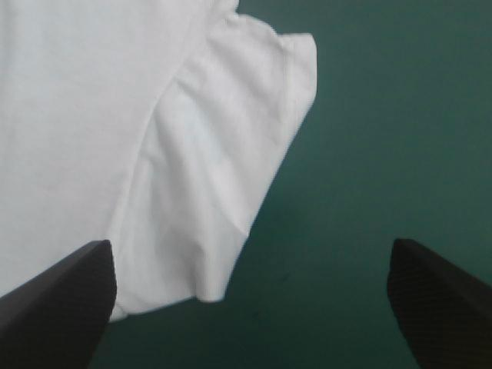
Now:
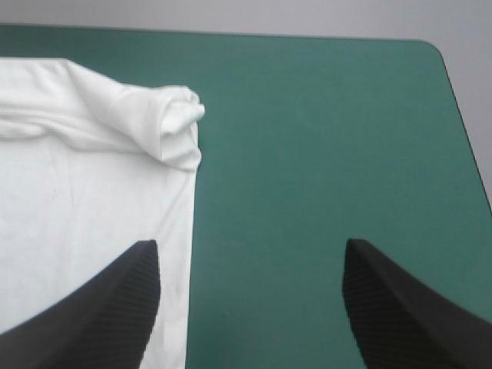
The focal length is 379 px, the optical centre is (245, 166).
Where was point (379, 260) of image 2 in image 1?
on the gripper
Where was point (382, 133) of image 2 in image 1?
out of view
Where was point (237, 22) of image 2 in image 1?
out of view
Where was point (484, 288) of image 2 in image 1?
out of view
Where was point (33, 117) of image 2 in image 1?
out of view
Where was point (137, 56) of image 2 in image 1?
out of view
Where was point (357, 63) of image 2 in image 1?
out of view
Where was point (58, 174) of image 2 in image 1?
out of view
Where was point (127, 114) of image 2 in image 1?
out of view
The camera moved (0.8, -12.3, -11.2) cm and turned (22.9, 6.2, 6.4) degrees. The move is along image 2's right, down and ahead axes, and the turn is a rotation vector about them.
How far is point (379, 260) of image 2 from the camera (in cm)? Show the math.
Same point in image 1: it moves with the camera, so can't triangulate
Depth by eye: about 10.2 cm
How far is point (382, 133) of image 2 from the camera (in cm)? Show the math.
Same point in image 1: out of view, so can't triangulate
Depth by eye: about 51.8 cm
